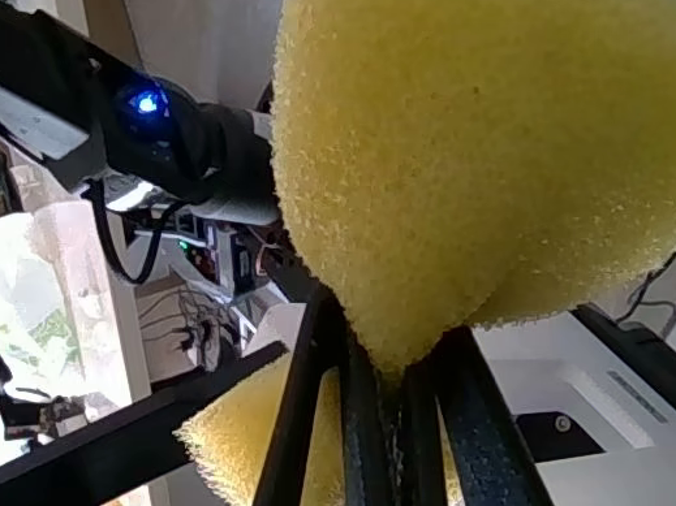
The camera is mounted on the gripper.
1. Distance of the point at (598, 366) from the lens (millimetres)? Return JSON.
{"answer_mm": 461}
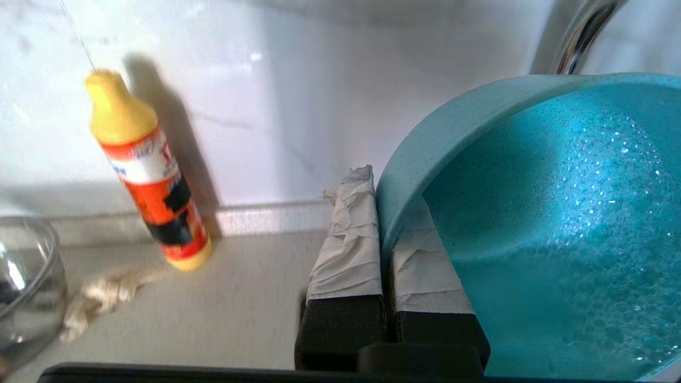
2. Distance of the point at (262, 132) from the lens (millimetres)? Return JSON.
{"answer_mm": 393}
